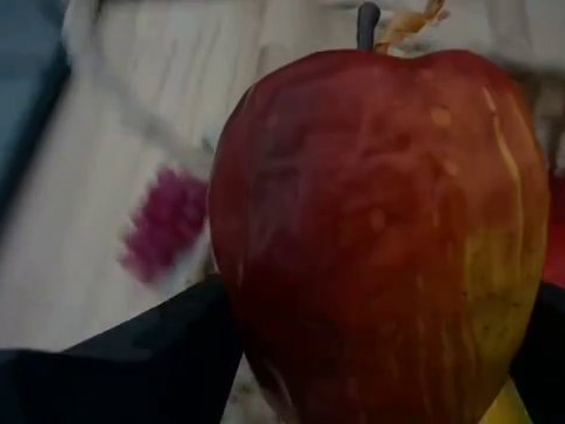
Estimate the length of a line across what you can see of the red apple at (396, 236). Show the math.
Actual size ~ 6.7 cm
Opposite edges: (211, 236), (547, 236)
Size in the image = 547 - 211 = 336 px
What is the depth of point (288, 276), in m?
0.068
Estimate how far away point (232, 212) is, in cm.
7.3
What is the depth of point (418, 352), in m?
0.069
